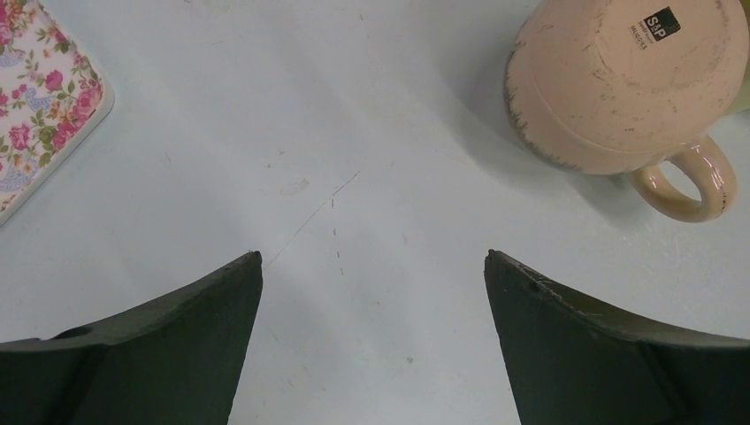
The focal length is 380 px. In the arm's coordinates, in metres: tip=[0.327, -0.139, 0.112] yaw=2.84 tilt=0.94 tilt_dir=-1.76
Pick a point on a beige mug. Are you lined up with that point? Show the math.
Beige mug: pixel (619, 80)
Spot straight below the gripper: (398, 252)
Error right in the picture ≈ 0.099 m
Error up in the picture ≈ 0.073 m
Picture right, in the arm's axes = (cos(yaw), sin(yaw)) = (cos(2.84), sin(2.84)) = (-0.955, 0.297)
Picture up, in the arm's axes = (-sin(yaw), cos(yaw)) = (-0.297, -0.955)
Move = error right × picture right + error up × picture up = 0.099 × (-0.955, 0.297) + 0.073 × (-0.297, -0.955) = (-0.116, -0.040) m
New position = tip + move = (0.327, -0.139) + (-0.116, -0.040) = (0.211, -0.179) m
Distance to move = √((-0.116)² + (-0.040)²) = 0.123 m
Lined up (within 0.02 m)? 0.123 ≥ 0.02, so no
